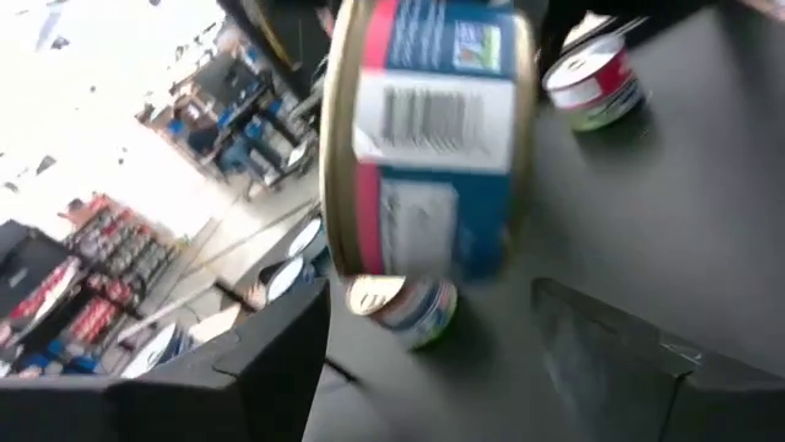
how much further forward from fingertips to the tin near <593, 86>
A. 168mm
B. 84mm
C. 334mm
C.
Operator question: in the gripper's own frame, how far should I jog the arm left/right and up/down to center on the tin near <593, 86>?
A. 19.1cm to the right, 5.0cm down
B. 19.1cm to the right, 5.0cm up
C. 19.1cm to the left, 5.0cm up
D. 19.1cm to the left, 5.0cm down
B.
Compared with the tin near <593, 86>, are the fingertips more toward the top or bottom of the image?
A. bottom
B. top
A.
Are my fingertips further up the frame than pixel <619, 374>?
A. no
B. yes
B.
